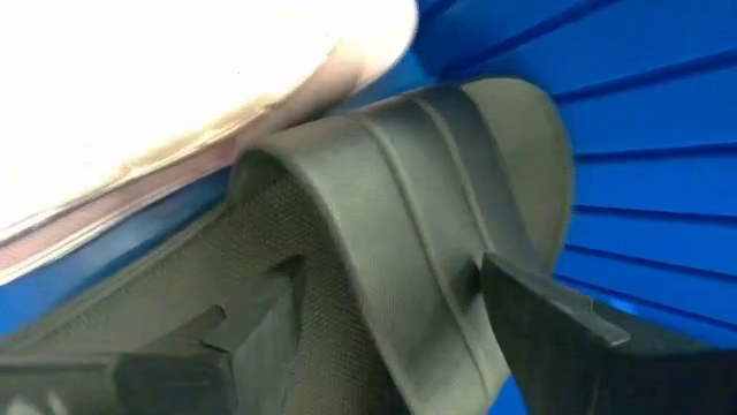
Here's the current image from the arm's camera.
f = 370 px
point [682, 181] distance from viewpoint	14.7 centimeters
point [676, 198] distance from viewpoint	15.4 centimeters
the black slide located at [380, 219] distance from viewpoint	10.1 centimeters
point [248, 326] distance from viewpoint	6.6 centimeters
point [493, 372] distance from viewpoint	11.5 centimeters
point [442, 368] distance from viewpoint	10.7 centimeters
depth margin point [373, 111] over point [242, 346]	5.1 centimeters
